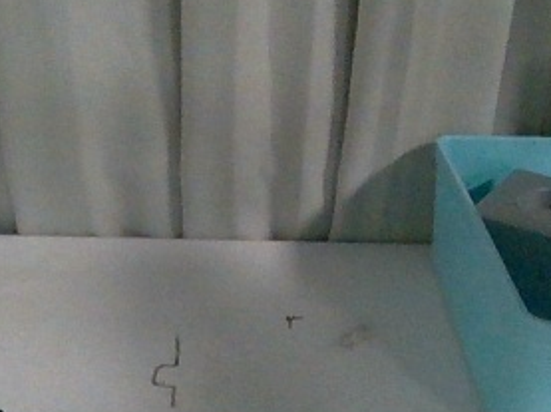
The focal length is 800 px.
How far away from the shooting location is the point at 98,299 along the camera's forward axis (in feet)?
1.89

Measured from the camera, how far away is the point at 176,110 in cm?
59.5

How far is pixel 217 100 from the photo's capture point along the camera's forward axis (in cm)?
58.1

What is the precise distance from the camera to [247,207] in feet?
2.10

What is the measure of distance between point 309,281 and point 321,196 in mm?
72

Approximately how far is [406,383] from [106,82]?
0.30 m

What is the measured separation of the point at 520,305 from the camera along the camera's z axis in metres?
0.41

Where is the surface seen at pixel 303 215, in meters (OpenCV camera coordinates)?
(0.022, 0.009, 0.647)

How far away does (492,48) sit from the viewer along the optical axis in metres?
0.57

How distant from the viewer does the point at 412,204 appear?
0.64 metres

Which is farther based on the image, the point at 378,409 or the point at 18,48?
the point at 18,48

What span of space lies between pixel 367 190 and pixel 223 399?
0.718ft

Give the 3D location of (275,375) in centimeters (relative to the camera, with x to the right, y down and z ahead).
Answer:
(0.0, 11.0, 51.0)

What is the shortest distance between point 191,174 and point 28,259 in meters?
0.15

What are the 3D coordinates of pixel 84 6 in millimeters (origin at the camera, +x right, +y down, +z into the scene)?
(-131, -135, 546)

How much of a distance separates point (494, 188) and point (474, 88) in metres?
0.07

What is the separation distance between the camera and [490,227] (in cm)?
53.6

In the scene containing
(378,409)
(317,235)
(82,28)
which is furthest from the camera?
(317,235)

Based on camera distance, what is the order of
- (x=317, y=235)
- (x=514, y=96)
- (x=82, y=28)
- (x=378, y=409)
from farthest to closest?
(x=317, y=235)
(x=514, y=96)
(x=82, y=28)
(x=378, y=409)

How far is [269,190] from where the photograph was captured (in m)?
0.63

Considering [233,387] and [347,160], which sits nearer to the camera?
[233,387]

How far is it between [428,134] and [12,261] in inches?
13.19

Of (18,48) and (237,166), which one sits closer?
(18,48)
